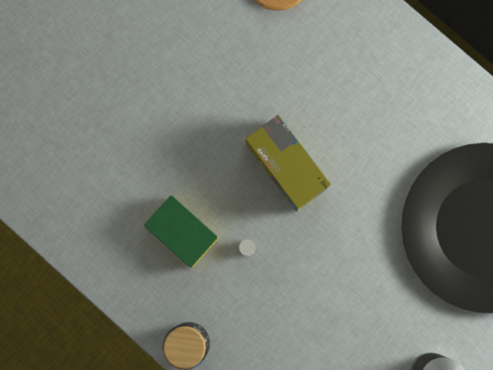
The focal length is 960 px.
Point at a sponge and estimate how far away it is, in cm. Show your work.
Location: (181, 231)
Edges: (157, 210), (205, 253)
Span in the image = sqrt((205 - 157)^2 + (253 - 210)^2) = 64 px
Physical span: about 9.9 cm
Depth = focal length * physical span / span in the image = 960 * 9.9 / 64 = 148.5 cm
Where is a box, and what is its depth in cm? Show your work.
Location: (286, 163)
Edges: (260, 127), (313, 198)
Span in the image = sqrt((313 - 260)^2 + (198 - 127)^2) = 89 px
Physical span: about 13.3 cm
Depth = focal length * physical span / span in the image = 960 * 13.3 / 89 = 143.5 cm
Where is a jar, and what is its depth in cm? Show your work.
Location: (186, 345)
Edges: (169, 363), (203, 328)
Span in the image = sqrt((203 - 169)^2 + (363 - 328)^2) = 49 px
Physical span: about 7.1 cm
Depth = focal length * physical span / span in the image = 960 * 7.1 / 49 = 139.1 cm
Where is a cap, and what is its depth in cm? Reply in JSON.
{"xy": [247, 247], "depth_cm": 148.4}
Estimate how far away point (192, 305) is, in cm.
149.7
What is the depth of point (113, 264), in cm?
150.5
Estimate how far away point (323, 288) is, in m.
1.498
